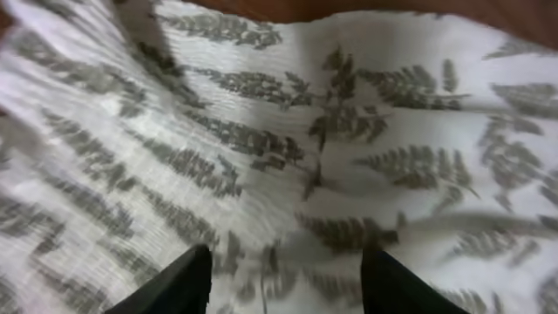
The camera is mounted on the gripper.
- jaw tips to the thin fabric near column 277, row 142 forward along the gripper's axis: 10.9 cm
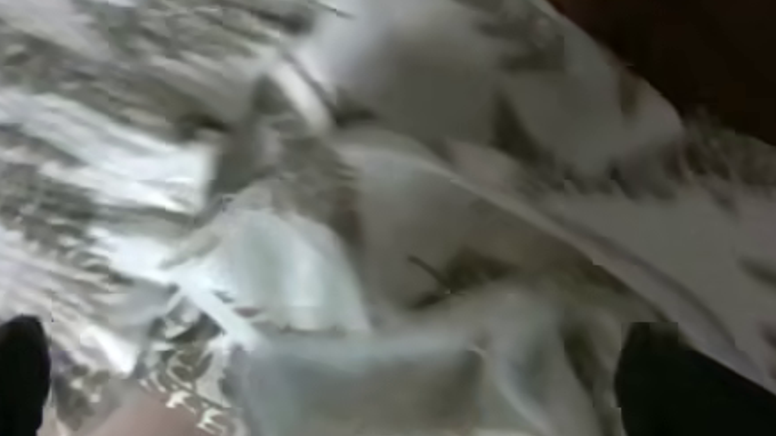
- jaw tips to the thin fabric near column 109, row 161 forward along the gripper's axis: 9.0 cm
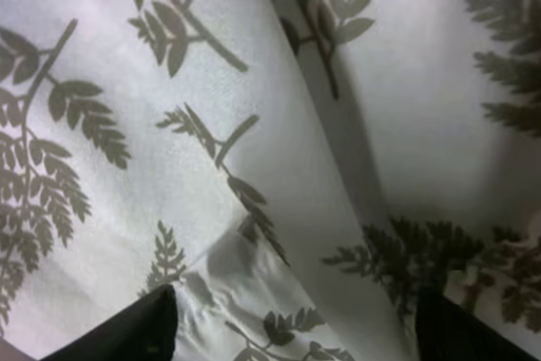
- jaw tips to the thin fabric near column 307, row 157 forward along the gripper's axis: 1.4 cm
